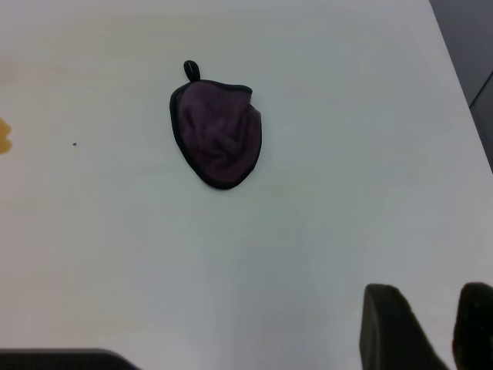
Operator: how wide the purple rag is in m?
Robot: About 0.131m.
